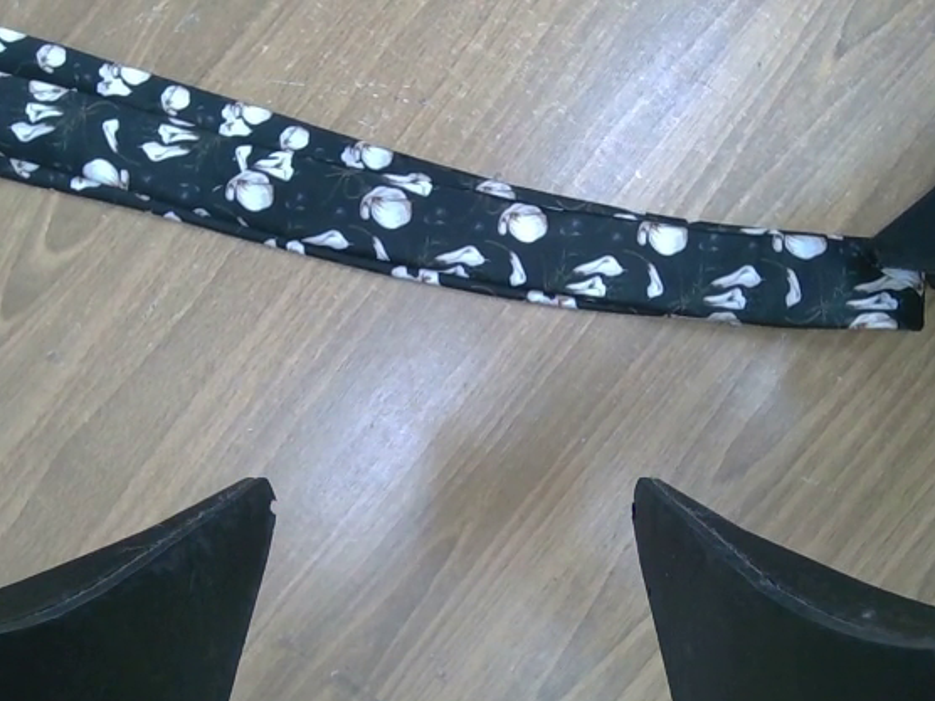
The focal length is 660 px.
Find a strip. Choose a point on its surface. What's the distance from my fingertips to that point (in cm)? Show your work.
Where the fingertips would meet: at (447, 494), depth ≈ 14.9 cm
Strip: at (31, 110), depth ≈ 26.7 cm
Ahead = object depth − fingertip depth = 26.7 − 14.9 = 11.8 cm
Right of the fingertips ≈ -17.6 cm
Down from the fingertips ≈ -14.2 cm
Distance = √(ahead² + right² + down²) = √(11.8² + (-17.6)² + (-14.2)²) = 25.5 cm
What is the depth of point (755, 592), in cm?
8.4
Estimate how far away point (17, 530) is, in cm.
28.4
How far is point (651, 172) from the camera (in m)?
0.265
